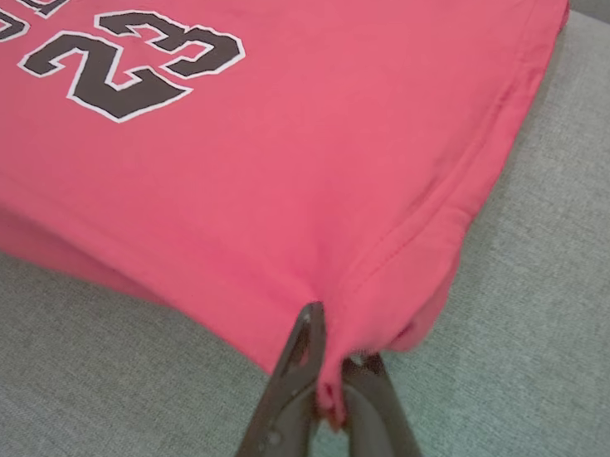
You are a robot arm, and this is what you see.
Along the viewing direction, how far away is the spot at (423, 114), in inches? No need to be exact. It's about 8 in away.
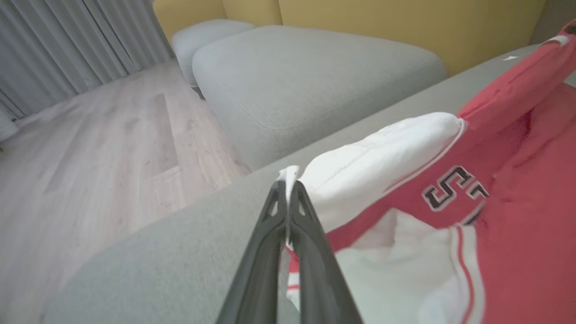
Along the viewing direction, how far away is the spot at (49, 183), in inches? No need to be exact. It's about 45 in away.
